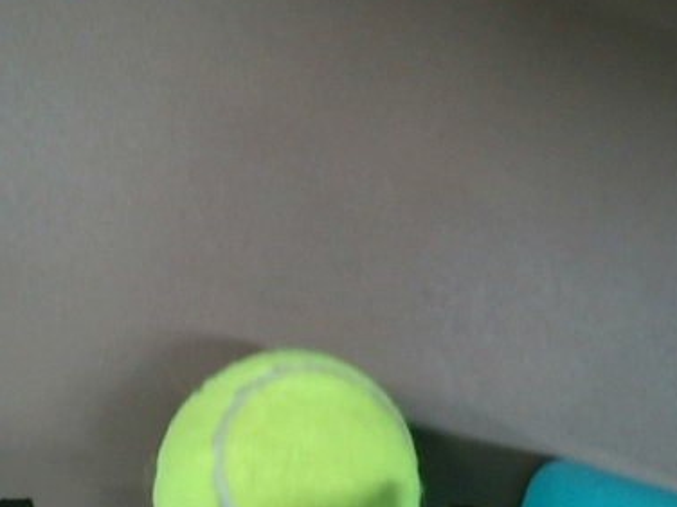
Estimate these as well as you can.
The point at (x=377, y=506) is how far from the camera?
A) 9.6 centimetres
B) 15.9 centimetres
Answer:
B) 15.9 centimetres
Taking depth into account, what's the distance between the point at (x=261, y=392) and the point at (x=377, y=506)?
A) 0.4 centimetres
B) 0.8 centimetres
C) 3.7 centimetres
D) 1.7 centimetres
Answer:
C) 3.7 centimetres
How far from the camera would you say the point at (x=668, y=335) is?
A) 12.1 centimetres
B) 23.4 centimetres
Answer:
B) 23.4 centimetres
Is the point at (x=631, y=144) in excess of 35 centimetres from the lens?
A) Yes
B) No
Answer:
B) No
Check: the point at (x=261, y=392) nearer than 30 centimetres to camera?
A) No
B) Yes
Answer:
B) Yes
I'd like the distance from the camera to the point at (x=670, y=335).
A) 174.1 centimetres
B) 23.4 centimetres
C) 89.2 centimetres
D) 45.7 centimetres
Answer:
B) 23.4 centimetres
